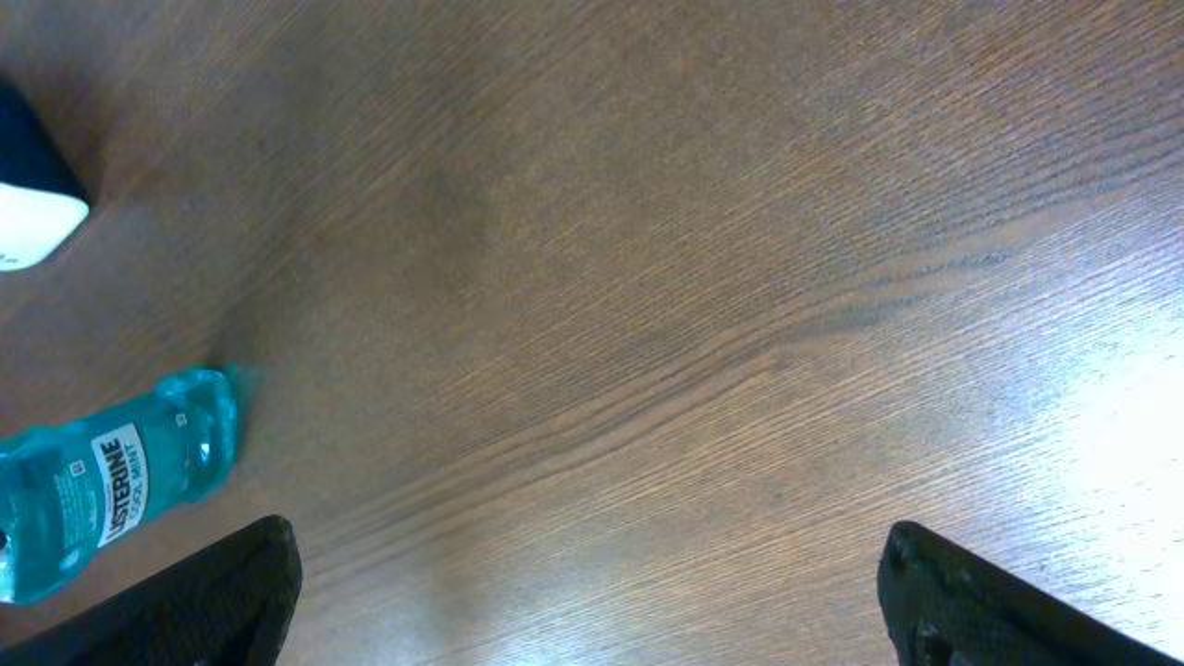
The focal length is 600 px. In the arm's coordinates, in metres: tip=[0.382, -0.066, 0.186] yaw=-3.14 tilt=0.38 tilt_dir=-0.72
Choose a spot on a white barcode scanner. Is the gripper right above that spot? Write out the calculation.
White barcode scanner: pixel (43, 195)
Going straight down, the gripper lands at: (709, 335)
Error right in the picture ≈ -0.376 m
Error up in the picture ≈ 0.064 m
Picture right, in the arm's axes = (cos(yaw), sin(yaw)) = (cos(-3.14), sin(-3.14)) = (-1.000, -0.002)
Picture up, in the arm's axes = (-sin(yaw), cos(yaw)) = (0.002, -1.000)
Move = error right · picture right + error up · picture up = -0.376 · (-1.000, -0.002) + 0.064 · (0.002, -1.000) = (0.376, -0.063) m
Goal = tip + move = (0.382, -0.066) + (0.376, -0.063) = (0.758, -0.129) m
Length of the move = √(0.376² + (-0.063)²) = 0.381 m
Lined up (within 0.02 m)? 0.381 ≥ 0.02, so no
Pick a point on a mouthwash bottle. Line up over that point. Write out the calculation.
Mouthwash bottle: pixel (97, 474)
Going straight down, the gripper lands at: (709, 335)
Error right in the picture ≈ -0.266 m
Error up in the picture ≈ -0.066 m
Picture right, in the arm's axes = (cos(yaw), sin(yaw)) = (cos(-3.14), sin(-3.14)) = (-1.000, -0.002)
Picture up, in the arm's axes = (-sin(yaw), cos(yaw)) = (0.002, -1.000)
Move = error right · picture right + error up · picture up = -0.266 · (-1.000, -0.002) + (-0.066) · (0.002, -1.000) = (0.266, 0.067) m
Goal = tip + move = (0.382, -0.066) + (0.266, 0.067) = (0.648, 0.001) m
Length of the move = √(0.266² + 0.067²) = 0.274 m
Already lined up (within 0.02 m)? 0.274 ≥ 0.02, so no
